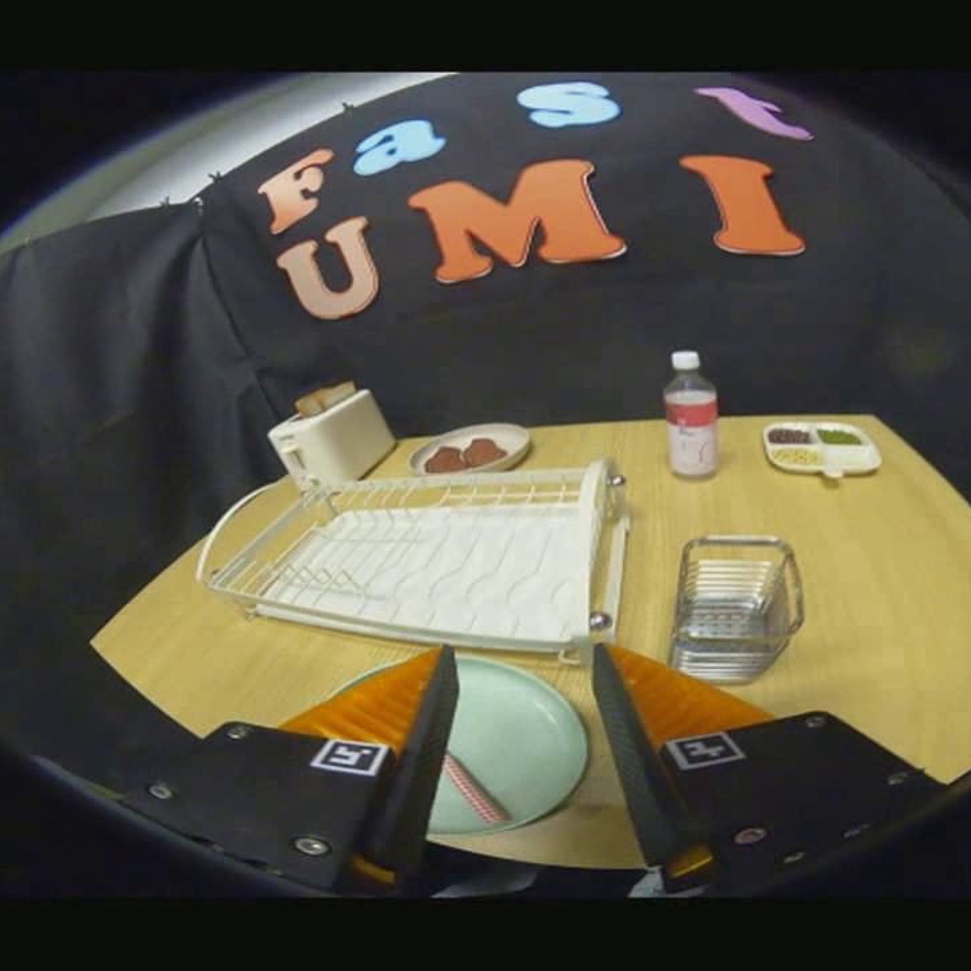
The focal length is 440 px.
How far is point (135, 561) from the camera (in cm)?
72.8
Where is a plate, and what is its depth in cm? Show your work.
Location: (509, 436)
Endpoints: (412, 454), (529, 444)
Size in pixels = √((529 - 412)² + (454 - 444)²) = 117 px
True size ≈ 19.3 cm
Distance = focal length × true size / size in pixels = 440 × 19.3 / 117 = 72.6 cm
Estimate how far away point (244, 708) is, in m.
0.33
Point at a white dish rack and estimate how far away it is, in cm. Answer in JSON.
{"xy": [443, 557], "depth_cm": 46.5}
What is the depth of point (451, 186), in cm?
50.2
